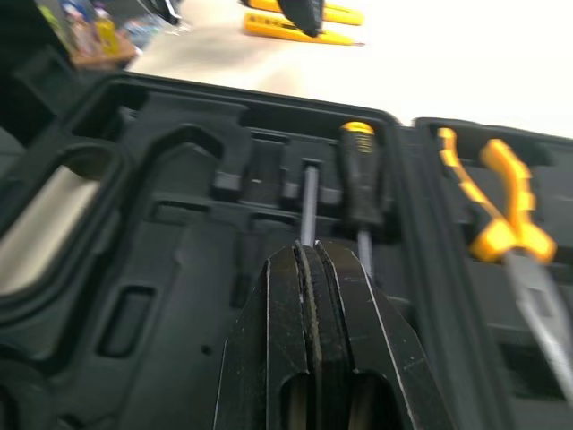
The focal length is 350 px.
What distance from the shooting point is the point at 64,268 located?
132mm

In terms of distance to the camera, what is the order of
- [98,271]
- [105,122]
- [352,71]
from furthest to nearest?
[352,71], [105,122], [98,271]

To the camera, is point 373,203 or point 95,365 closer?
point 95,365

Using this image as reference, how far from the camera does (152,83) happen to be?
0.23m

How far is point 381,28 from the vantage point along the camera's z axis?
0.40 m

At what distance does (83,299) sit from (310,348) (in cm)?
11.0

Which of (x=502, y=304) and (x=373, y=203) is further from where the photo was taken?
(x=373, y=203)

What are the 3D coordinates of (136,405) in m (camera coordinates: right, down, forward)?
(-0.047, 0.060, 0.110)

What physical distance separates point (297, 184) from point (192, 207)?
0.06 meters

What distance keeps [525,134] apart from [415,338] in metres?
0.22

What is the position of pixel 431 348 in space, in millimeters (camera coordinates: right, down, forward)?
(53, 49, 128)

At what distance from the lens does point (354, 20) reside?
0.40 metres

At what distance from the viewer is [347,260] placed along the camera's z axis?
3.07 inches

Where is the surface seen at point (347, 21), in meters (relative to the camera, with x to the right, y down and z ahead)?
(0.068, -0.217, 0.395)

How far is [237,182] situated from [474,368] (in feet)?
0.43

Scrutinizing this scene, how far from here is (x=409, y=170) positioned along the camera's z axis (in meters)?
0.19

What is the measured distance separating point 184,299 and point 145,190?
0.07 meters

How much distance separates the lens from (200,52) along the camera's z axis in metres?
0.32

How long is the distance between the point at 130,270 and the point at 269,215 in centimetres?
6.9

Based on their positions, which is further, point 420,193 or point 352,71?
point 352,71

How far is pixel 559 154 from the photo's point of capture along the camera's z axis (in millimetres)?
217

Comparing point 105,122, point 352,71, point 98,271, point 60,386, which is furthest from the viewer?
point 352,71

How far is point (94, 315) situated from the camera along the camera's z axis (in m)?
0.14
